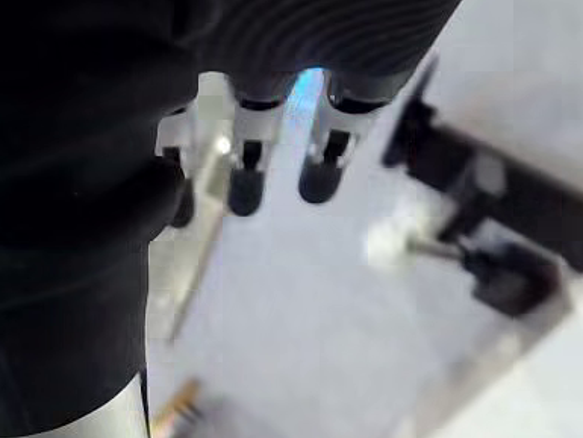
Prompt: Work out how far the spot at pixel (x=258, y=97) is from the camera's viewpoint. Tell me briefly.
Response: The spot at pixel (x=258, y=97) sits about 13.3 centimetres away.

Prompt: Need to know how much deeper the spot at pixel (x=570, y=23) is than the spot at pixel (x=344, y=155). Tell me briefly.
Response: Estimated 20.7 centimetres.

Prompt: How far is the spot at pixel (x=344, y=155) away from the spot at pixel (x=356, y=20)? Tell me briefly.
Response: About 8.6 centimetres, straight-line.

Prompt: Which lies at the greater depth: the spot at pixel (x=438, y=315) or the spot at pixel (x=132, y=403)? Tell me briefly.
Response: My answer is the spot at pixel (x=438, y=315).

Prompt: Give the depth of the spot at pixel (x=81, y=423) relative to the camera. Tell me briefly.
Response: I'd say 6.2 centimetres.

